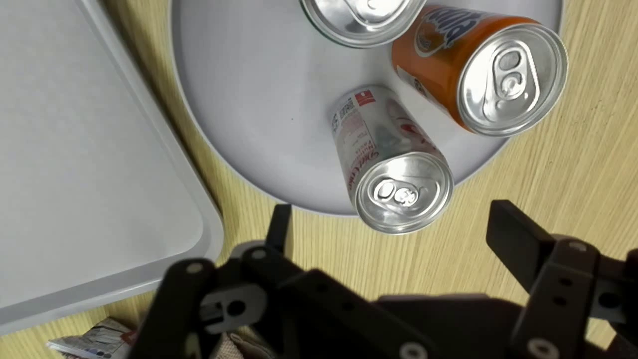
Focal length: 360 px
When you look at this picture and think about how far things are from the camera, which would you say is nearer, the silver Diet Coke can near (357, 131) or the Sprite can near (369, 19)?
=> the Sprite can
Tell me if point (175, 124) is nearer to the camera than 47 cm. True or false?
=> true
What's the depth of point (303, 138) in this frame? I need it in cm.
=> 28.8 cm
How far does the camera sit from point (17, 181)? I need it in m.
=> 0.284 m
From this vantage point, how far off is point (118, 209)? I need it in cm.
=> 30.4 cm
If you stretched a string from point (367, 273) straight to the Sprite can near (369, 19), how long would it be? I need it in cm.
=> 27.3 cm
